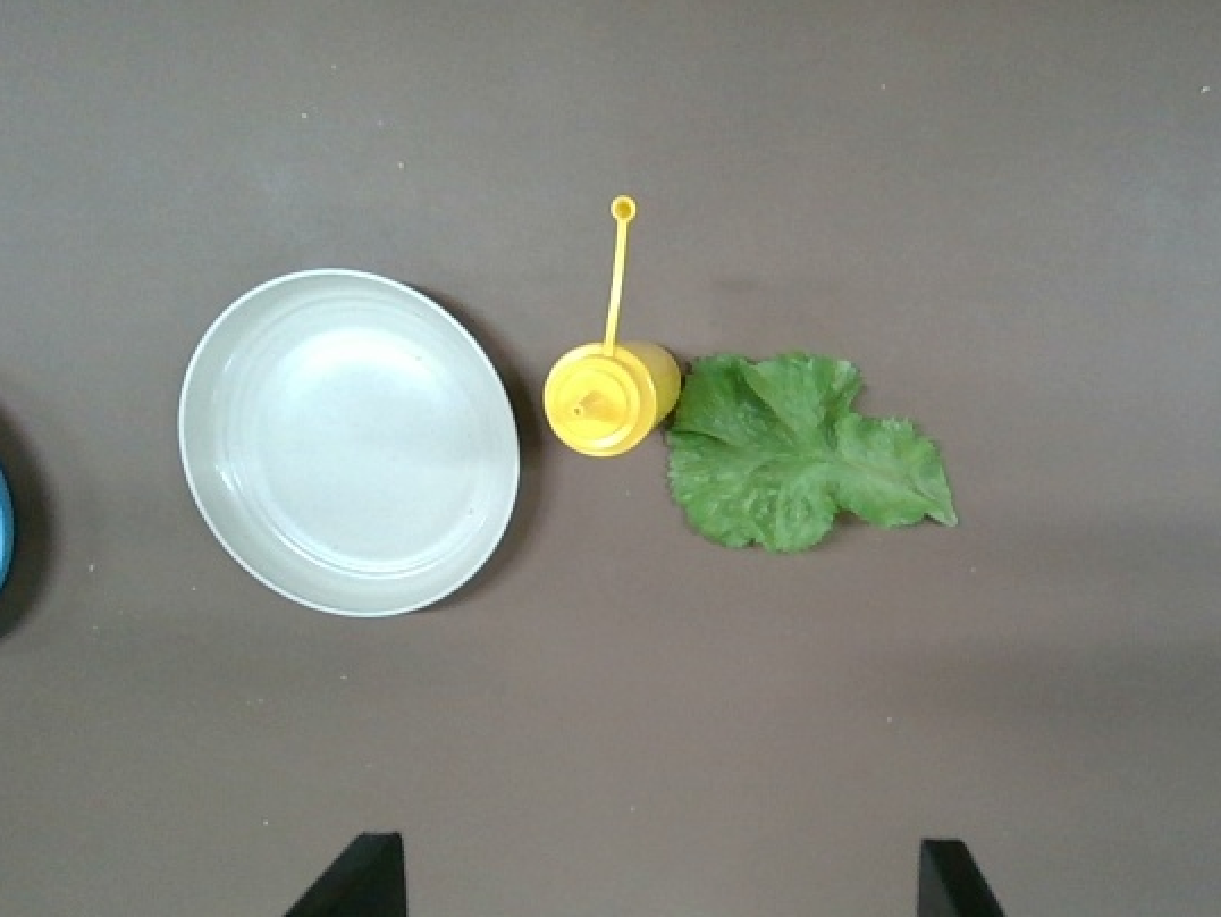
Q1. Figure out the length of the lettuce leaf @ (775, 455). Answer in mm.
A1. It comes to about 152 millimeters.

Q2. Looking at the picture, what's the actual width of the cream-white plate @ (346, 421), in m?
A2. I'd estimate 0.196 meters.

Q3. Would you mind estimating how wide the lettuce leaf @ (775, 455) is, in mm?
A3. Roughly 103 millimeters.

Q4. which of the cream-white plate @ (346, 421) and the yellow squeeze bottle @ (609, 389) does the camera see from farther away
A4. It would be the cream-white plate.

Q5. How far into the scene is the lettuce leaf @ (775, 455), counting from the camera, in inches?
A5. I'd estimate 19.6 inches.

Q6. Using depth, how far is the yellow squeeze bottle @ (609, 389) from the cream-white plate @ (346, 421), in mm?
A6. Straight line: 236 millimeters.

